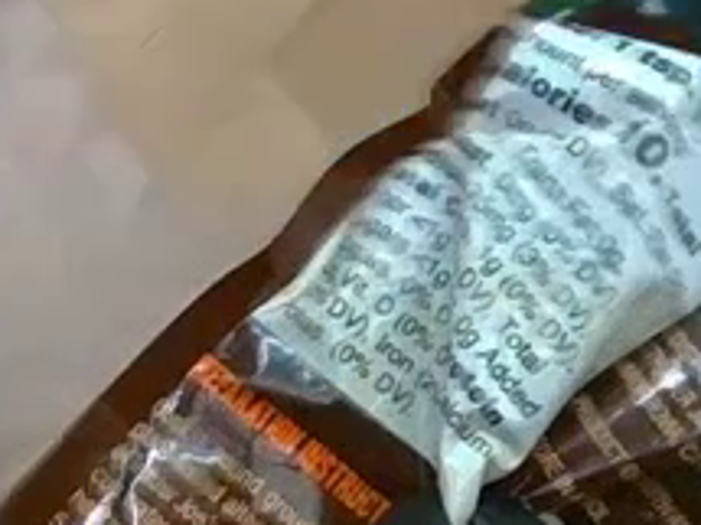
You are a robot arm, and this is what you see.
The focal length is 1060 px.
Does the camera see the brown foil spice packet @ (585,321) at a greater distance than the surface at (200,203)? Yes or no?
no
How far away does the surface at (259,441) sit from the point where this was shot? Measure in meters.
That's 0.11 meters.
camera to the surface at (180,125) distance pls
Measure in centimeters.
Roughly 30 centimeters from the viewpoint.
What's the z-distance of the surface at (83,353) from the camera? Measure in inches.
9 inches from the camera.
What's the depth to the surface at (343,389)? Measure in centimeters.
About 11 centimeters.
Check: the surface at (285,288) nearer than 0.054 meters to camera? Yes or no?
no
